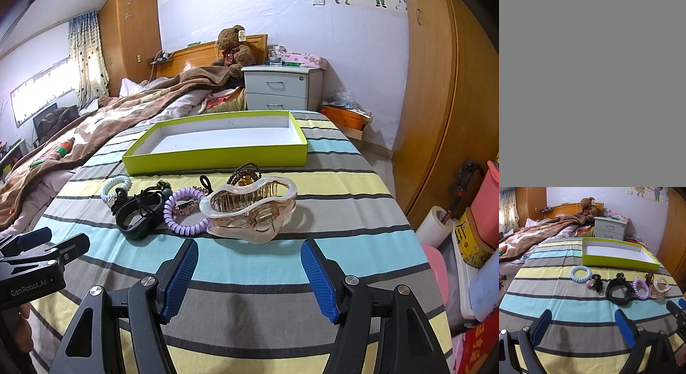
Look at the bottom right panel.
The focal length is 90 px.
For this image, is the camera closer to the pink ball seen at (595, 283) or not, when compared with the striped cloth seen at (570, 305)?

nope

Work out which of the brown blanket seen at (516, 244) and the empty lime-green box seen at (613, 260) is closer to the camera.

the empty lime-green box

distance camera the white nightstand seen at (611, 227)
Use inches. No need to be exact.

It's 36 inches away.

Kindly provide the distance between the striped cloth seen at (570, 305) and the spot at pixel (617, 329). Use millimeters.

Roughly 96 millimeters.

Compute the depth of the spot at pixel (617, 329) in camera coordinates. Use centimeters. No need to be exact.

Depth: 13 centimeters.

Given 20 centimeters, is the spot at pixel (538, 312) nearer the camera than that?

yep

